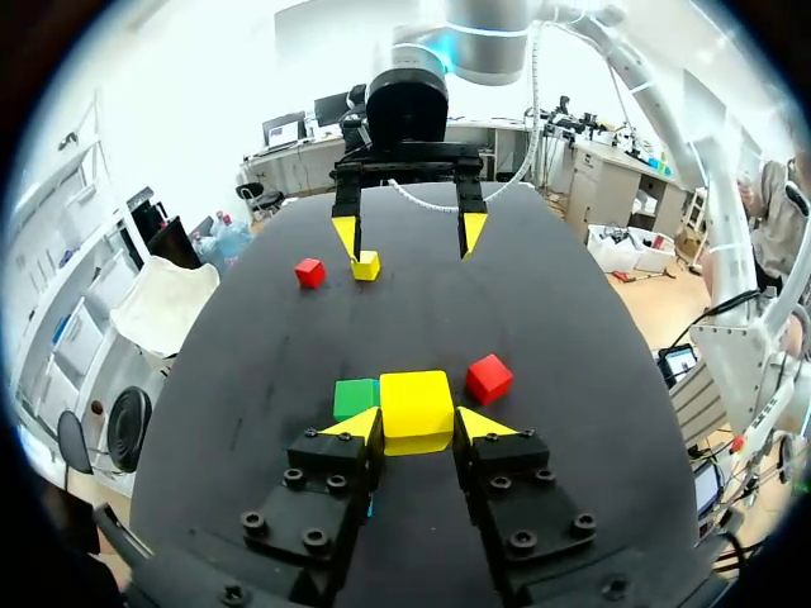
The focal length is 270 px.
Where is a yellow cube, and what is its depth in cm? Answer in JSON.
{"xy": [415, 398], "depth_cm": 11.2}
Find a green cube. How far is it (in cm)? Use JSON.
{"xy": [356, 395], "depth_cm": 18.8}
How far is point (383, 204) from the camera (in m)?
0.561
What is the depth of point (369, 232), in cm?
47.6
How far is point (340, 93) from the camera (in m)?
2.003
